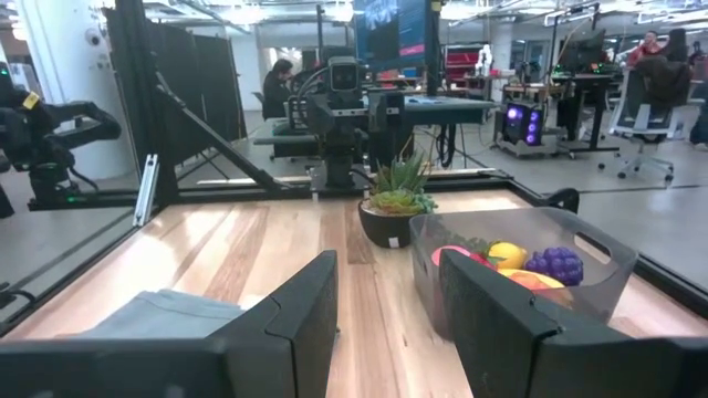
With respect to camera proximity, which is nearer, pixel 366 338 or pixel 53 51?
pixel 366 338

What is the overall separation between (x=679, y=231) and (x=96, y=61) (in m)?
5.410

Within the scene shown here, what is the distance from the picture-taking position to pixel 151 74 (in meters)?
0.665

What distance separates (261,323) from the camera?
2.47 inches

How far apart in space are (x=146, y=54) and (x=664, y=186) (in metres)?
4.369

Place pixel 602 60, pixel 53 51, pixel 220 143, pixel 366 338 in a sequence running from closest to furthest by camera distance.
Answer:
pixel 366 338
pixel 220 143
pixel 53 51
pixel 602 60

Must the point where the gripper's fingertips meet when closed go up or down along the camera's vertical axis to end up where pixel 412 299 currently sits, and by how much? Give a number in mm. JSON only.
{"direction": "down", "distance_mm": 94}

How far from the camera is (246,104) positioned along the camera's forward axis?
4888mm

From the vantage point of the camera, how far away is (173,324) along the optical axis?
367mm

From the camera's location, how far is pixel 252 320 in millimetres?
64

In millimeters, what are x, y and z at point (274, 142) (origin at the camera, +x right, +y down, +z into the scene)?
(-246, -179, 1087)

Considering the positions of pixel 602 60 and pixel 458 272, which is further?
pixel 602 60

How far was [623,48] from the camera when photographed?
4505 millimetres

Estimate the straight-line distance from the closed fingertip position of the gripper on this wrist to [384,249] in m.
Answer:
0.427

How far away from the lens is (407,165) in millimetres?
553

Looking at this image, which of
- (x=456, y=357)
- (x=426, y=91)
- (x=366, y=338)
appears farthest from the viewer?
(x=426, y=91)

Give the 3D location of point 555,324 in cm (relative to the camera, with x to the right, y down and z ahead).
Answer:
(3.4, 2.1, 6.1)

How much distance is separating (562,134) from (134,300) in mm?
5505

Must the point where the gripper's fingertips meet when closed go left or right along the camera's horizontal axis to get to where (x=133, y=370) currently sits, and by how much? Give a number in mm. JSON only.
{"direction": "left", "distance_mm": 33}

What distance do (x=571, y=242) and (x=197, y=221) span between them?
59.4 cm

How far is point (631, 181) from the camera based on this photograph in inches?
141.83

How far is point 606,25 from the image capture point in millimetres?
4503

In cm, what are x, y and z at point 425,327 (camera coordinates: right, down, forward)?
(7.1, 12.9, 36.5)

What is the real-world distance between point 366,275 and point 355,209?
0.240 metres

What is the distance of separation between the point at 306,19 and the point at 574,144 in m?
3.796

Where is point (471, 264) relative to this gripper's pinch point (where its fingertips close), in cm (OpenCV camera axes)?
(1.9, -0.2, -1.7)

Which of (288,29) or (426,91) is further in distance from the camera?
(288,29)
